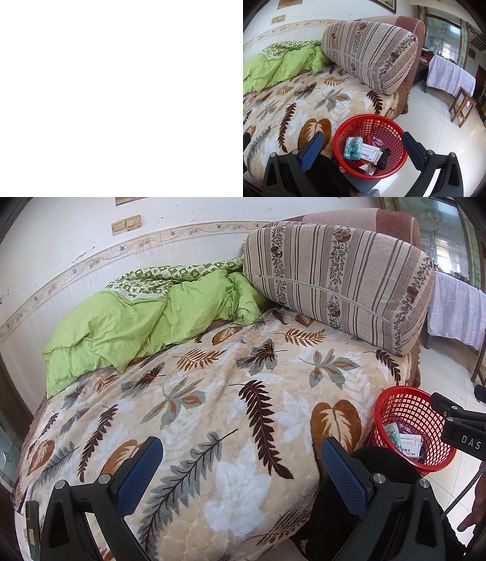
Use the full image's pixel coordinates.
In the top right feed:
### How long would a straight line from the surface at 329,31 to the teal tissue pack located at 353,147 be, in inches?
31.2 in

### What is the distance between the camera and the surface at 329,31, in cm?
52.4 cm

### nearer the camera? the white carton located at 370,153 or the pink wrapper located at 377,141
the white carton

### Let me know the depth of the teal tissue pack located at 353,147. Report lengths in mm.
263 mm

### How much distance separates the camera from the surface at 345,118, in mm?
314 mm

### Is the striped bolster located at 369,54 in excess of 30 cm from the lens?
yes

